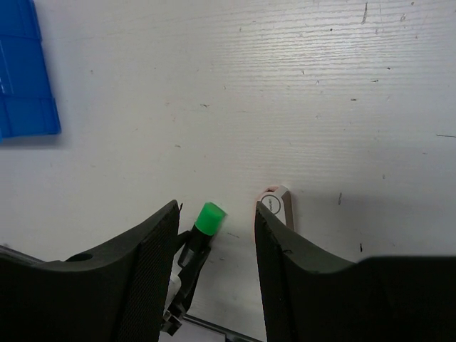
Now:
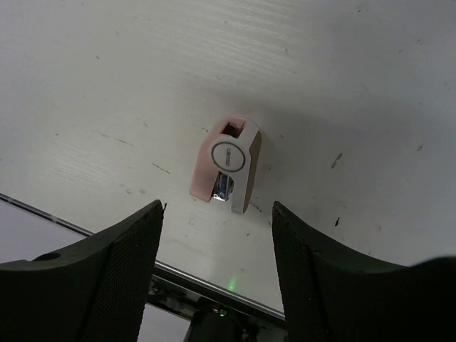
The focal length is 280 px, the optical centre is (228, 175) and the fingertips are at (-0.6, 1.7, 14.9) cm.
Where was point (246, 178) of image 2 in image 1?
[284, 218]
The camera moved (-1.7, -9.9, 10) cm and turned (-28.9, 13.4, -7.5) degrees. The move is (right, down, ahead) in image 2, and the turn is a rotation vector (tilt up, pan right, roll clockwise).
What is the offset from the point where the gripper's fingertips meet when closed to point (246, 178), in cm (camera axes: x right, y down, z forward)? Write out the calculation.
Match in image 1: (284, 218)
Lens distortion: small
With the camera's turn undone = (284, 218) rotated by (28.9, -13.4, 7.5) degrees = (221, 75)
Shift in y = 75 - 178 = -103 px
Pixels from centre = 75 - 175 = -100 px
Depth = (focal length * move down - pixels from centre * move ahead) / shift = (280 * (-9.9) - (-100) * 10) / (-103) = (-2772 - (-1000)) / (-103) = -1772 / (-103) = 17.2 cm
Right of the camera = (x - centre x) * depth / focal length = (246 - 228) * 17.2 / 280 = 1.1 cm
Down from the camera = (y - centre y) * depth / focal length = (178 - 175) * 17.2 / 280 = 0.2 cm
From the fingertips = (right, down, depth) - fingertips = (1.1, 0.2, 17.2) - (-0.6, 1.7, 14.9) = (1.7, -1.5, 2.3) cm
Would closing now pinch that exact spot? no
